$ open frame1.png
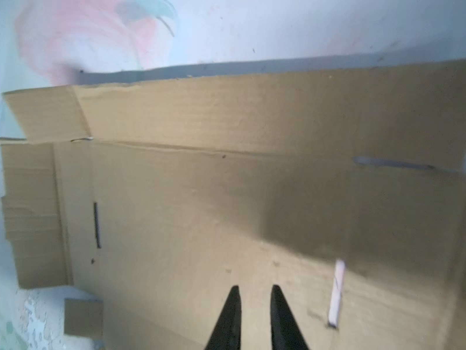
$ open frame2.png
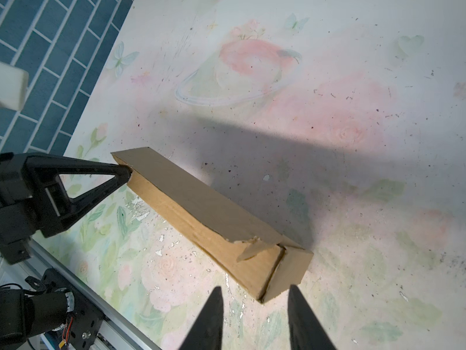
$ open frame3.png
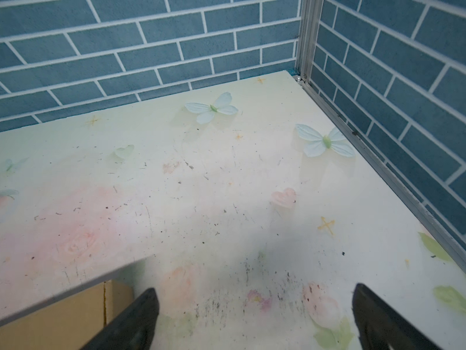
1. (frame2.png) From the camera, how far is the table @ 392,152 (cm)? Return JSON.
{"answer_cm": 25.8}
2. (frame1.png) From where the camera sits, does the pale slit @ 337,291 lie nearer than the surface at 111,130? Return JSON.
{"answer": true}
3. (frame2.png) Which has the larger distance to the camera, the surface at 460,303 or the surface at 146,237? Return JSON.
{"answer": "surface at 146,237"}
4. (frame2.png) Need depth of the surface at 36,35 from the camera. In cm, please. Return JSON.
{"answer_cm": 54.1}
